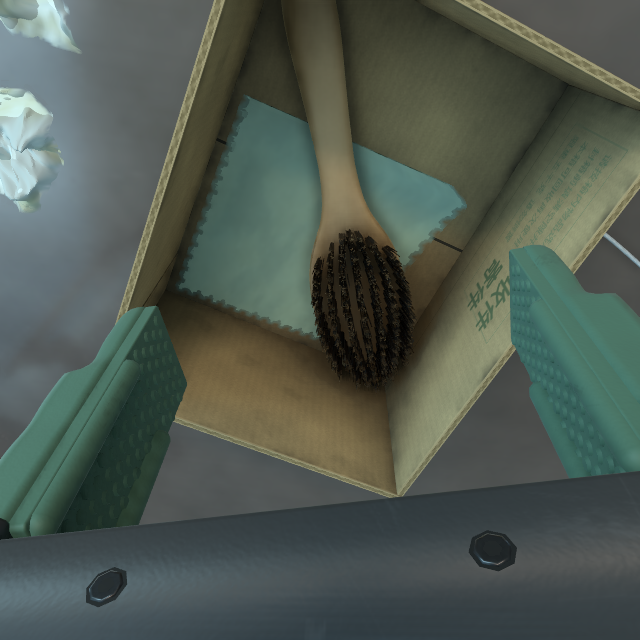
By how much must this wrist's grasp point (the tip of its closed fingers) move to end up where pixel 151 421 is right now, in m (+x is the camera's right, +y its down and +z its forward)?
(-0.047, 0.025, -0.016)

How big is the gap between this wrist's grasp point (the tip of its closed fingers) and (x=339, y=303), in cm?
17.5

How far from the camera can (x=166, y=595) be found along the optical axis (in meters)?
0.06

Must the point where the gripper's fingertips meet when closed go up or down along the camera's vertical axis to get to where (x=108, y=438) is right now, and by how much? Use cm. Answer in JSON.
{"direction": "down", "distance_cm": 2.4}

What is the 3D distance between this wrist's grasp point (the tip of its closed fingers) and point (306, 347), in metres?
0.21

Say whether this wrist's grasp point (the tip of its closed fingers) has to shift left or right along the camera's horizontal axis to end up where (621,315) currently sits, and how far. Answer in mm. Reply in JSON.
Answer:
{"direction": "right", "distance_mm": 54}

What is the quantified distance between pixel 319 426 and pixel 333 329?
0.181 feet

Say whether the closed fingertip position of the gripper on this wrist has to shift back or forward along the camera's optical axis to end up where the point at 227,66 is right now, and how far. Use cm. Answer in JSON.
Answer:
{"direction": "forward", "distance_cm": 8.1}

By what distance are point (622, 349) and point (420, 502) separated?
5.5 centimetres

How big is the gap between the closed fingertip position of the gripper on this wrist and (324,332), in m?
0.16

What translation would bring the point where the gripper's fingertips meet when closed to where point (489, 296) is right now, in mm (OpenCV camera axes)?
(80, -12, 120)

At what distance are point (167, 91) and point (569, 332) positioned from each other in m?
0.26

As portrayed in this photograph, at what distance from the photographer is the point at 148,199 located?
0.32m

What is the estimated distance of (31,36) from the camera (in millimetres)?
280

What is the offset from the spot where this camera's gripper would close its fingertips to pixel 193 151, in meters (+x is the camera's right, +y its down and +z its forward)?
(-0.059, -0.073, 0.083)

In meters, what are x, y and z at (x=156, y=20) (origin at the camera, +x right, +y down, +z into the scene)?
(-0.082, -0.150, 0.275)

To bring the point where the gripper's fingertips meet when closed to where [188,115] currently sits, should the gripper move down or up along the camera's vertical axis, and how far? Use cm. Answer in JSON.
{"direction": "up", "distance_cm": 7.3}

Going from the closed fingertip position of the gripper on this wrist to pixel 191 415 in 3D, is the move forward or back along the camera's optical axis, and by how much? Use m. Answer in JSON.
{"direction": "forward", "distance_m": 0.116}

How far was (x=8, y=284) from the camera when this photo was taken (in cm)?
35.3

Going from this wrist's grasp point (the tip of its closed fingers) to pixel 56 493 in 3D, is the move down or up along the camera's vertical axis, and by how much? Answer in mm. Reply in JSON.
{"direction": "down", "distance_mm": 29}
